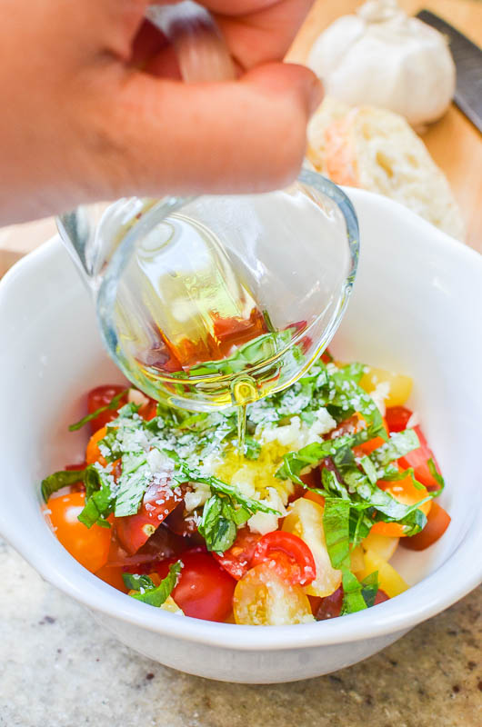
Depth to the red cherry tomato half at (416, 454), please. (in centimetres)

Approximately 34 cm.

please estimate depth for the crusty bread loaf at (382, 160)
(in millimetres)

Approximately 450 mm.

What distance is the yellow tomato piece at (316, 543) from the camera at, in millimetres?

Approximately 304 mm.

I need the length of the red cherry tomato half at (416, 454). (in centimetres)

Approximately 3 cm.

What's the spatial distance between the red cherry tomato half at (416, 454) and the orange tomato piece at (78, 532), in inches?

Approximately 4 in.

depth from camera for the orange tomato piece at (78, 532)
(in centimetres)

Approximately 31 cm.

